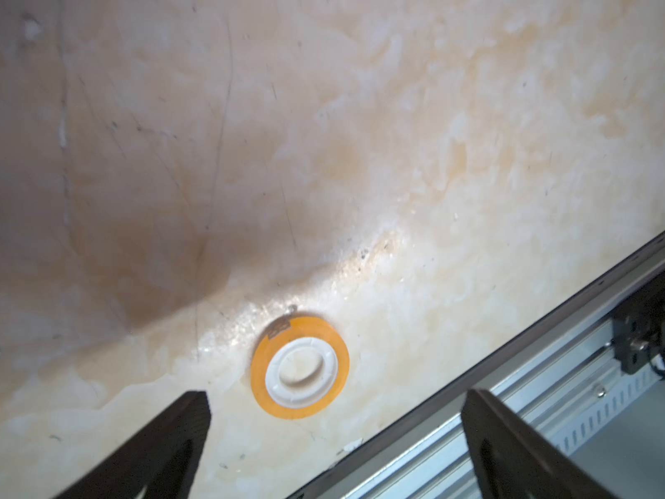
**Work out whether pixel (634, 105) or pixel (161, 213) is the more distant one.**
As for pixel (634, 105) and pixel (161, 213), the farther away is pixel (634, 105).

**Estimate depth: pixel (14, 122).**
The distance between the lens and pixel (14, 122) is 9.7cm.

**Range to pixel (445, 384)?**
The depth of pixel (445, 384) is 19.8cm.

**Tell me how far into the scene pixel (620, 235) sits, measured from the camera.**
The range from the camera to pixel (620, 235) is 22.0cm.

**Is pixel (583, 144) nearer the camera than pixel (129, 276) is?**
no

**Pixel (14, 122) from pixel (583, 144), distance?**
As the crow flies, pixel (14, 122) to pixel (583, 144) is 29.1cm.

